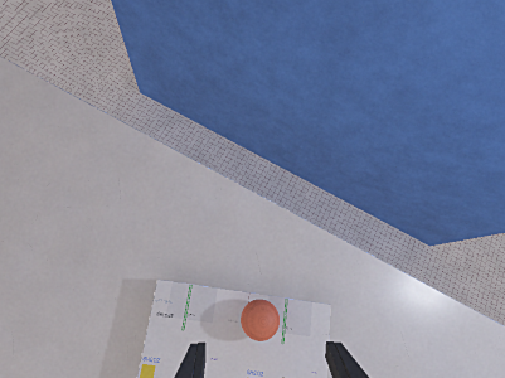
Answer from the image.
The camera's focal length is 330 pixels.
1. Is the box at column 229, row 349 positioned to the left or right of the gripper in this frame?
left
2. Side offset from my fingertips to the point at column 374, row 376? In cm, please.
right by 16.2cm
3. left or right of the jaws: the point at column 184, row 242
left
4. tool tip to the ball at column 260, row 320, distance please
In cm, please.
25.8cm
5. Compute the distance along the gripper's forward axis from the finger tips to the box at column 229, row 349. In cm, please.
23.3cm
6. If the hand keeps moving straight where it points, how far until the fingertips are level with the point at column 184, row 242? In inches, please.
12.5in
